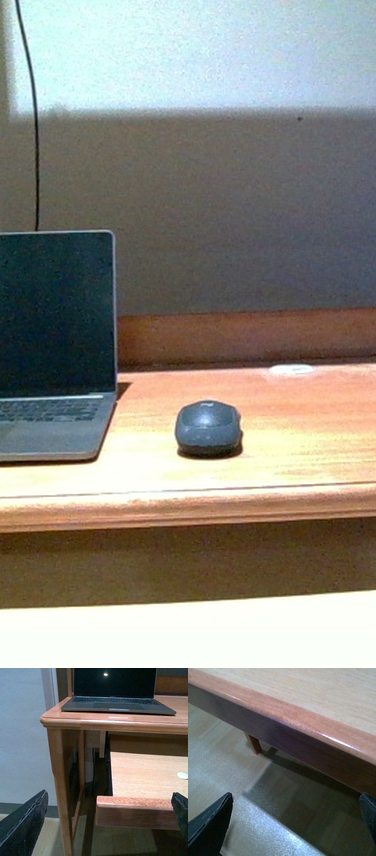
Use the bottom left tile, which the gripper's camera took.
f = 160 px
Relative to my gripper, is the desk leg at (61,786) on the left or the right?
left
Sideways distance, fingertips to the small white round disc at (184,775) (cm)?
right by 17 centimeters
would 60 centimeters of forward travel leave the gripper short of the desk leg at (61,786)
no
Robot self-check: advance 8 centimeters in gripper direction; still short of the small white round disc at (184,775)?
yes
